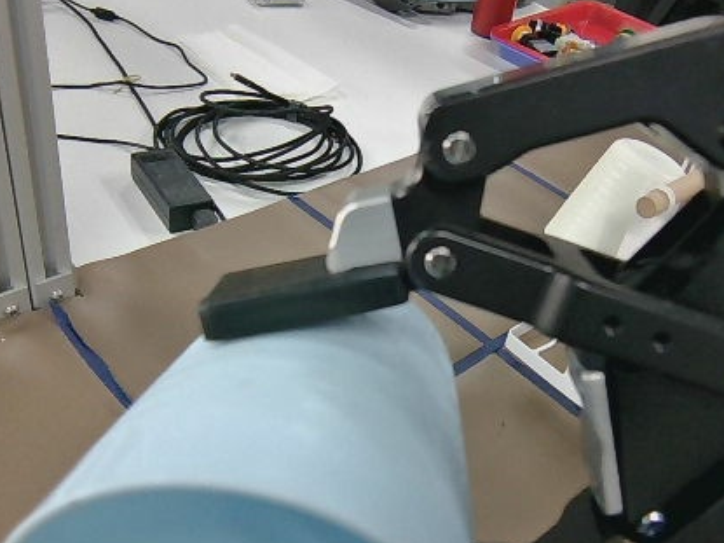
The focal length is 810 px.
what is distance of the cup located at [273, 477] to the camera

11.8 centimetres.

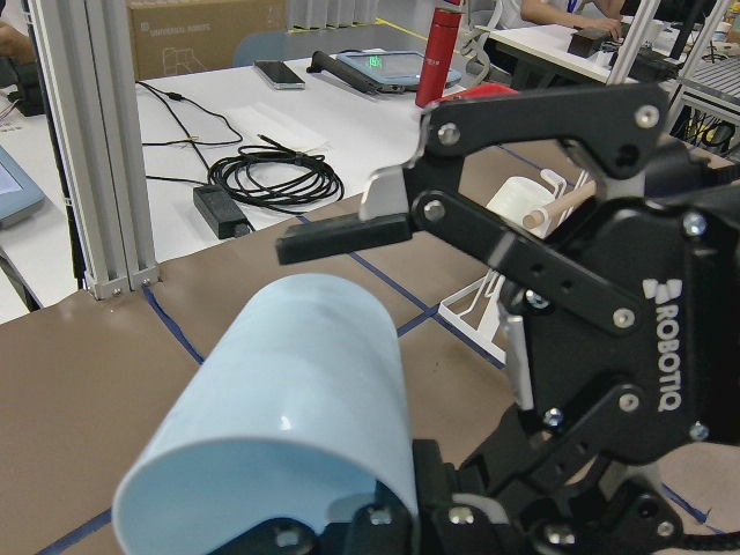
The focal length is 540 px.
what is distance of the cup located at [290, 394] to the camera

11.8 centimetres.

